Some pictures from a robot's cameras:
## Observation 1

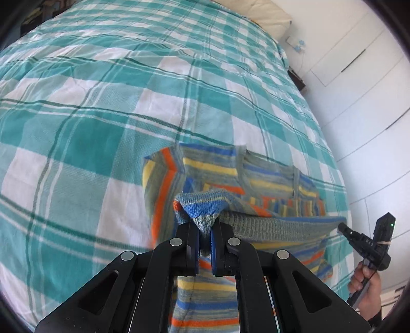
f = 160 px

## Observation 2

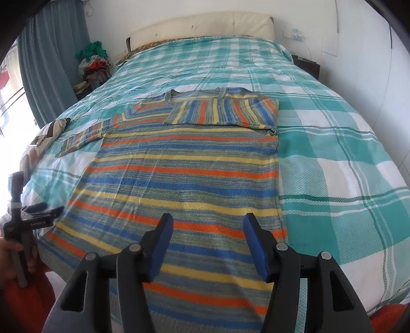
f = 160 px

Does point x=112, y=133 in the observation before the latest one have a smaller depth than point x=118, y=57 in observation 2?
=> Yes
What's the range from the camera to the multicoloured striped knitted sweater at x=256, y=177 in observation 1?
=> Around 10.1 in
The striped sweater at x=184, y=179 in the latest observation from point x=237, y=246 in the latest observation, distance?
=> Around 4.4 in
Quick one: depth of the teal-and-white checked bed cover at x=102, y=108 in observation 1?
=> Around 7.4 in
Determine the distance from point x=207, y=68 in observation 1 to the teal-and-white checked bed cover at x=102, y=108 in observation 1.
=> Around 12.3 in
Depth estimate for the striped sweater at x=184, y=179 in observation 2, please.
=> Around 8.3 in
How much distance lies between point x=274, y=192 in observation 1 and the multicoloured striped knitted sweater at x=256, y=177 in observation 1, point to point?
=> Around 1.9 in
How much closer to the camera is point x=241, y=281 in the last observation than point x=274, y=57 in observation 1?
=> 29.5 in
